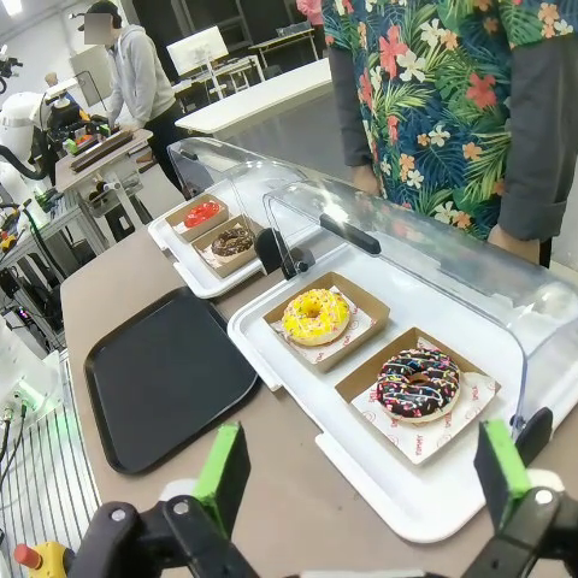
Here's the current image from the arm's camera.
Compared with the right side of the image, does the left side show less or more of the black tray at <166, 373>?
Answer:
more
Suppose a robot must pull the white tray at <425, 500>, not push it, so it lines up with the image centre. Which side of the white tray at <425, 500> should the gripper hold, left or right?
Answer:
left
